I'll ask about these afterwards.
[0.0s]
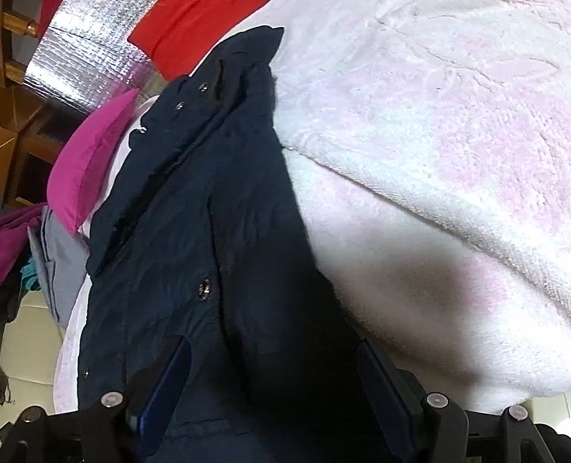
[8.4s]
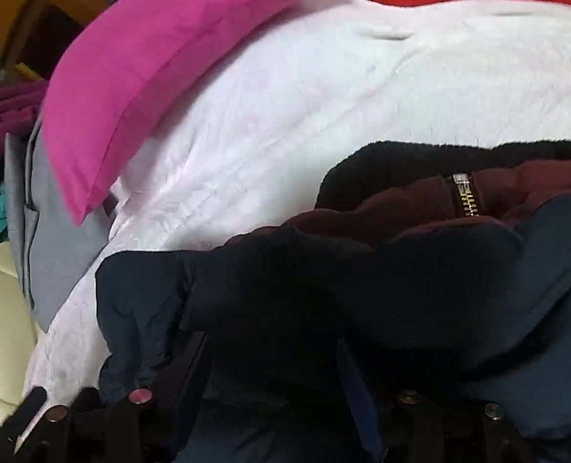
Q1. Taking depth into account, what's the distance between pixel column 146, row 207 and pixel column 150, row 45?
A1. Roughly 0.224 meters.

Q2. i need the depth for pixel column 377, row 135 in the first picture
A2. That's 0.180 meters.

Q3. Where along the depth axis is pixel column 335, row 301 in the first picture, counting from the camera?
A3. That's 0.134 meters.

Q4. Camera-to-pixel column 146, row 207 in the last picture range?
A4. Approximately 0.380 meters.

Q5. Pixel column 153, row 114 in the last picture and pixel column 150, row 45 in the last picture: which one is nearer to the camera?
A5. Pixel column 150, row 45 in the last picture is closer to the camera.

